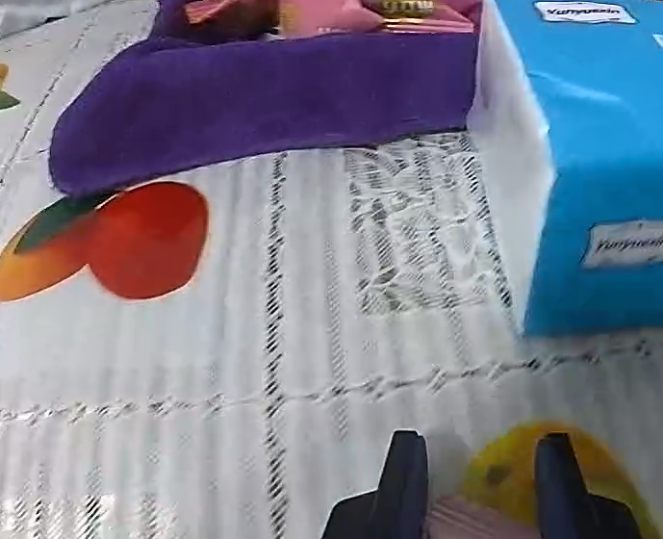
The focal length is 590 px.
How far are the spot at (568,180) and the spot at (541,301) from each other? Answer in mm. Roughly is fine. approximately 35 mm
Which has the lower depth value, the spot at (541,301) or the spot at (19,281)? the spot at (541,301)
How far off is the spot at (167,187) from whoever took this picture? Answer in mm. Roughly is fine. approximately 199 mm
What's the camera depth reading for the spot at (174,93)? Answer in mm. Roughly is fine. approximately 188 mm
